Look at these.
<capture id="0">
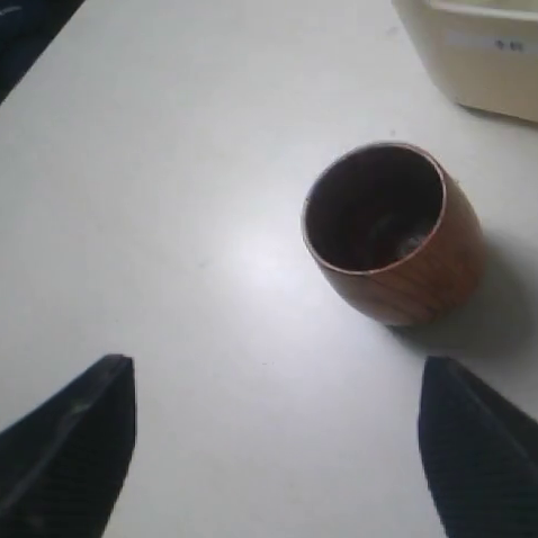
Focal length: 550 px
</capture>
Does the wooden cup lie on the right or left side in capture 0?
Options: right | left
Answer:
right
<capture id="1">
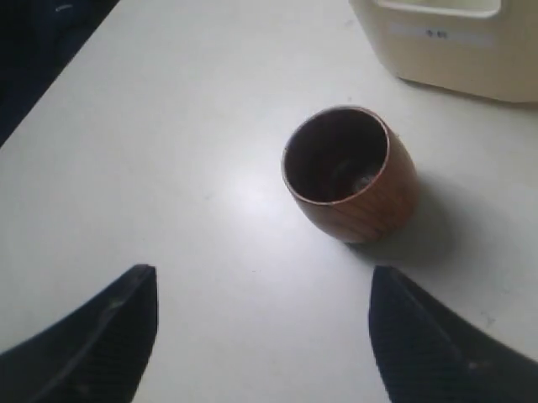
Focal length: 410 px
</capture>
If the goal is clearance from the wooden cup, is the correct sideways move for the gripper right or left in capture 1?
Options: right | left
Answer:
left
